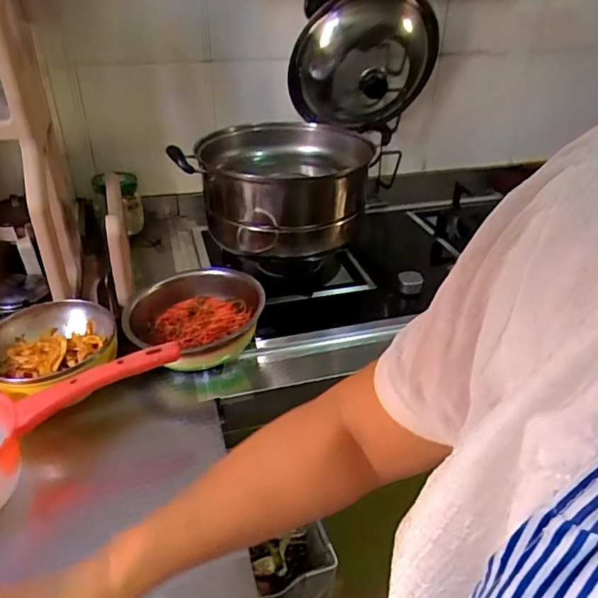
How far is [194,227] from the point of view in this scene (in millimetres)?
1107

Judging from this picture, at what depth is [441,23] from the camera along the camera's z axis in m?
1.07

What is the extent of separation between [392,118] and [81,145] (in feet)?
2.10

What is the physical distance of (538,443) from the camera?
166 mm

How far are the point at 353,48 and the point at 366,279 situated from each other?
438 millimetres

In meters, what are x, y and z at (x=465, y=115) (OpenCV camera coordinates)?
(0.398, -0.439, 1.239)

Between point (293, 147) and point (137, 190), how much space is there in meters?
0.36

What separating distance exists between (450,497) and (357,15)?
3.050 ft

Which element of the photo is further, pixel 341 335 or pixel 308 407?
pixel 341 335

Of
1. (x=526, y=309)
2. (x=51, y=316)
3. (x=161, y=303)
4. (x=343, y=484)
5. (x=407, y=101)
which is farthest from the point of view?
(x=407, y=101)

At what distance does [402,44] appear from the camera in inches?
41.41

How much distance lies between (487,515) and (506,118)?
1282 mm

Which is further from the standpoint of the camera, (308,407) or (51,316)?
(51,316)

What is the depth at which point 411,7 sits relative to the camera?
1.04m

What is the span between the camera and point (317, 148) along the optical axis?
38.08 inches

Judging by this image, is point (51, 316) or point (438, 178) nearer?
point (51, 316)

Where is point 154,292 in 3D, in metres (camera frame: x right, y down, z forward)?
(-0.220, -0.010, 0.787)

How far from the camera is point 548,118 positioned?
134.2cm

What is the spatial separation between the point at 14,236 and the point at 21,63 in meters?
0.25

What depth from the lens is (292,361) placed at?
75.5 cm

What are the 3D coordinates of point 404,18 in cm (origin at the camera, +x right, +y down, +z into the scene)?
(21.2, -56.3, 103.6)

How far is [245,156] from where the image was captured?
950mm

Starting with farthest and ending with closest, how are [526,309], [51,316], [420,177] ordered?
1. [420,177]
2. [51,316]
3. [526,309]
